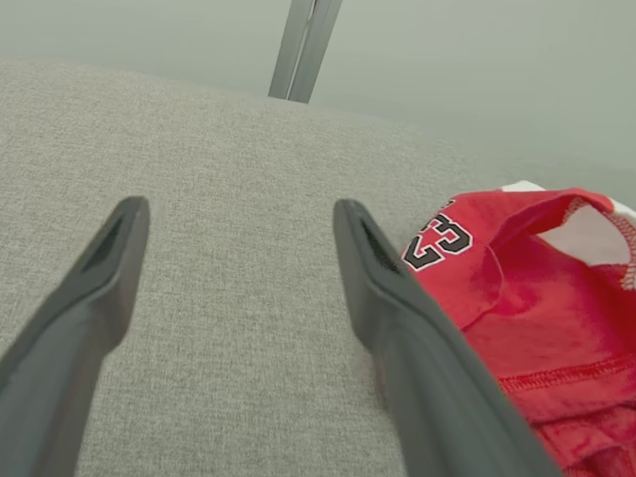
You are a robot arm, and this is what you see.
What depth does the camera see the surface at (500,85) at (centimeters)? 82.4 cm
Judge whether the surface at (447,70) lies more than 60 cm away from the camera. yes
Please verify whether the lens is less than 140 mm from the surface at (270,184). no
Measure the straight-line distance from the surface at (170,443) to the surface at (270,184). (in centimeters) 18.3 cm
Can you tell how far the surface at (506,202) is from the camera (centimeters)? 25.1 cm
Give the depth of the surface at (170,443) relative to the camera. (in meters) 0.177 m
